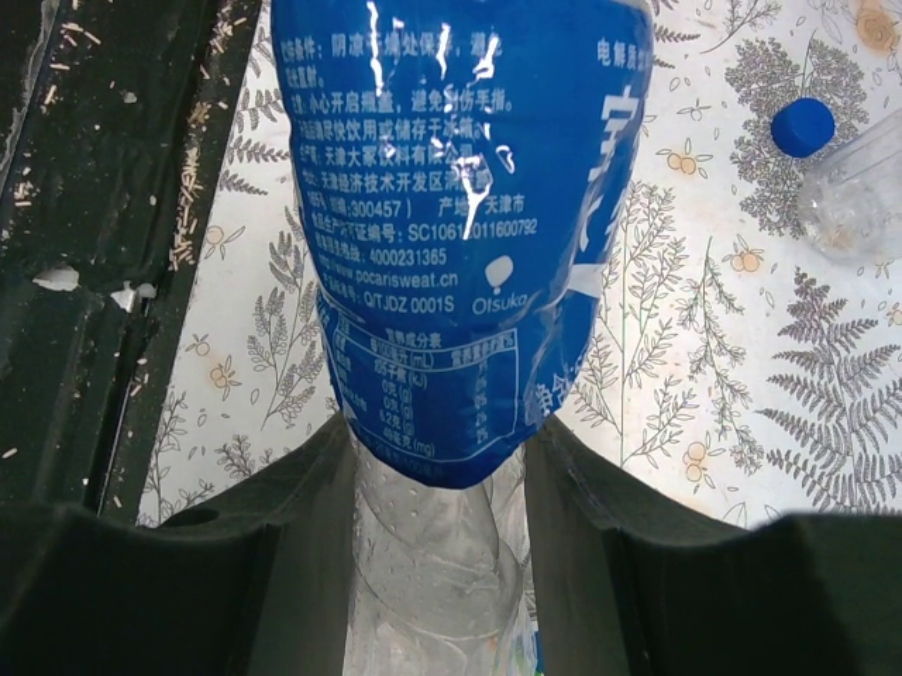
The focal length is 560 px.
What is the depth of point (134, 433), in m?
0.235
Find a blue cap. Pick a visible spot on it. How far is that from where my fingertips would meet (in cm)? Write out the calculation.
Where the fingertips would meet: pixel (446, 415), depth ≈ 14.9 cm
Blue cap: pixel (804, 127), depth ≈ 29.5 cm
Ahead = object depth − fingertip depth = 29.5 − 14.9 = 14.6 cm
Right of the fingertips ≈ 19.2 cm
Down from the fingertips ≈ -13.6 cm
Distance = √(ahead² + right² + down²) = √(14.6² + 19.2² + (-13.6)²) = 27.7 cm
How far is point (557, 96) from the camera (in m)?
0.066
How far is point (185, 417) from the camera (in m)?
0.234
